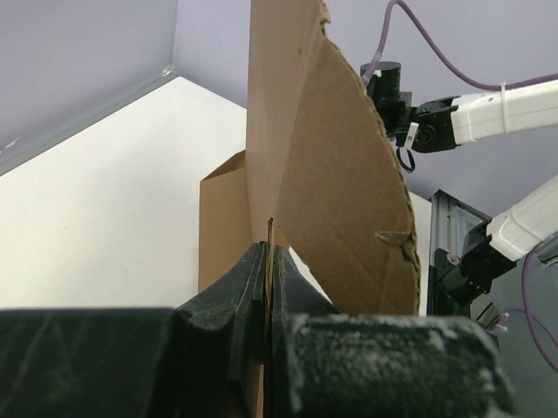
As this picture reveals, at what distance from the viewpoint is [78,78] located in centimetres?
61.9

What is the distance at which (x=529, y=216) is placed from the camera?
48.0 centimetres

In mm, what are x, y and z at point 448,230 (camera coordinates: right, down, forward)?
(377, 41, 772)

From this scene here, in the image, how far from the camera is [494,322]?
622 millimetres

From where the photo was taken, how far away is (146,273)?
1.561 ft

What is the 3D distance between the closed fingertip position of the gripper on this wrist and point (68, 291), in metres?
0.393

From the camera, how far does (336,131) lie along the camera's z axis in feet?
0.338

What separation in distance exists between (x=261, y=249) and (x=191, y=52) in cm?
86.6

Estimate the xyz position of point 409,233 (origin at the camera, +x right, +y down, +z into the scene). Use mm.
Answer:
(33, 6, 89)

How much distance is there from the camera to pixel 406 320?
0.112ft

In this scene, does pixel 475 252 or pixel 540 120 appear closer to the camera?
pixel 540 120

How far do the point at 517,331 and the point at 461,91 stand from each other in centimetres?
47.7

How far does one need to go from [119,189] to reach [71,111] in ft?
0.701

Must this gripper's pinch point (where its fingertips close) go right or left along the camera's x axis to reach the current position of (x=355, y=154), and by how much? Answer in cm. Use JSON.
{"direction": "right", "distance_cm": 2.6}

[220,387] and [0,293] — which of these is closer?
[220,387]

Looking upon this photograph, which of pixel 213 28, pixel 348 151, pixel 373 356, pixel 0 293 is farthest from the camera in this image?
pixel 213 28

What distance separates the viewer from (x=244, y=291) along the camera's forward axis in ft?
0.298

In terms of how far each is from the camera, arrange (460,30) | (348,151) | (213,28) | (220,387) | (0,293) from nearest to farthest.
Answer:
(220,387) < (348,151) < (0,293) < (460,30) < (213,28)

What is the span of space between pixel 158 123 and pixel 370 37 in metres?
0.467

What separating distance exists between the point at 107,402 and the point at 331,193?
88mm

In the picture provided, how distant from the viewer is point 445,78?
0.684m

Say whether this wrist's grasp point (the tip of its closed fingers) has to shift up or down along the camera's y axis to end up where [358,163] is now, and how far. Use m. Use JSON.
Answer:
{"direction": "up", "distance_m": 0.030}

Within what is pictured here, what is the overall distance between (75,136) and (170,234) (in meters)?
0.271

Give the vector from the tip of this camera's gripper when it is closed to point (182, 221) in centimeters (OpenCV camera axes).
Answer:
(-15.8, -0.1, 40.5)

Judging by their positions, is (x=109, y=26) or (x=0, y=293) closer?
(x=0, y=293)

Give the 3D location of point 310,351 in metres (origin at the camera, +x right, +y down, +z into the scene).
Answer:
(0.003, 0.013, 0.032)

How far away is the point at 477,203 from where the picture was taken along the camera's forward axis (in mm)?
823
